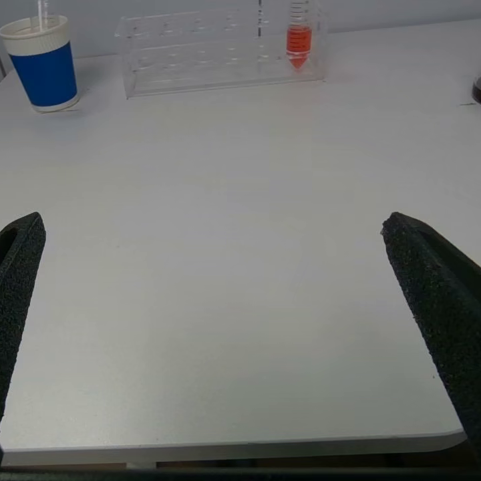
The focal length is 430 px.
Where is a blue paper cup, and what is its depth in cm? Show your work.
Location: (37, 47)
Endpoints: (15, 68), (72, 60)
Span in pixels = sqrt((72 - 15)**2 + (68 - 60)**2) = 58 px
Actual span ~ 6.5 cm
Distance from the camera = focal length * actual span / span in pixels = 430 * 6.5 / 58 = 48.2 cm
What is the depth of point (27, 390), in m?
0.24
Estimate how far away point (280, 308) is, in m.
0.26
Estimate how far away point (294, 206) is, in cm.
33.7
